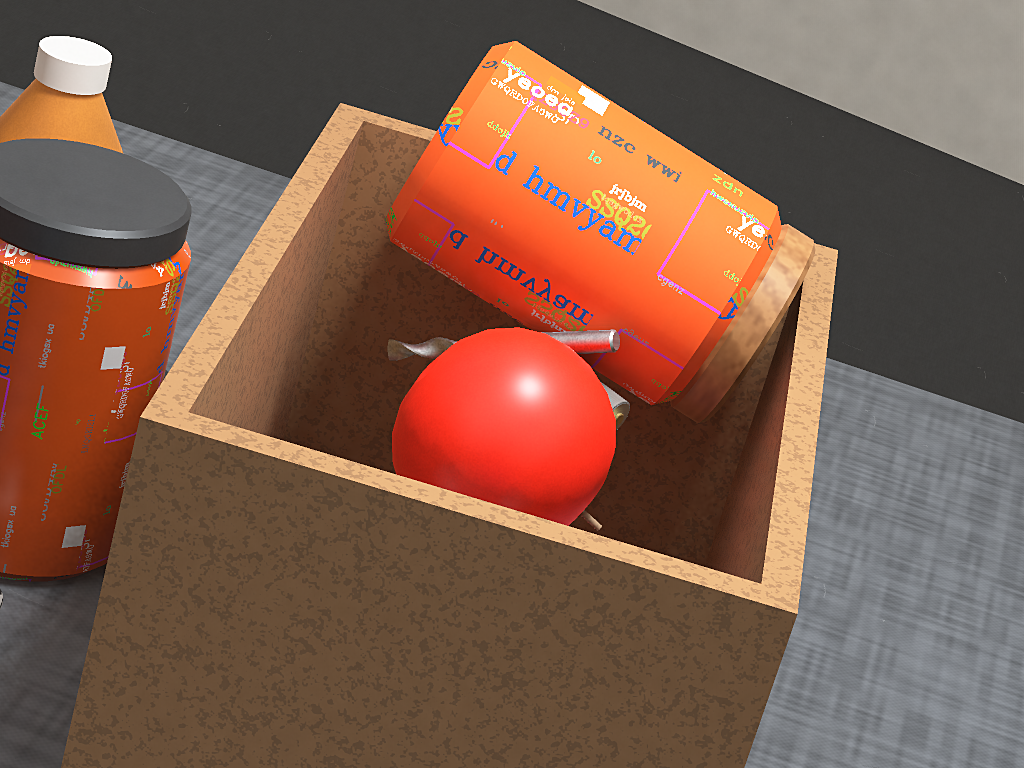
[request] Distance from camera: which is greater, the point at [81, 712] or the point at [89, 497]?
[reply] the point at [89, 497]
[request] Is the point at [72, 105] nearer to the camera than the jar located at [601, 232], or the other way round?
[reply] the jar located at [601, 232]
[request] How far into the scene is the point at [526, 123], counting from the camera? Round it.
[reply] 102 cm
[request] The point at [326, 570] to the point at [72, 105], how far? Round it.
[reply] 39 cm
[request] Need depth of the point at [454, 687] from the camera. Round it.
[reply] 87 cm
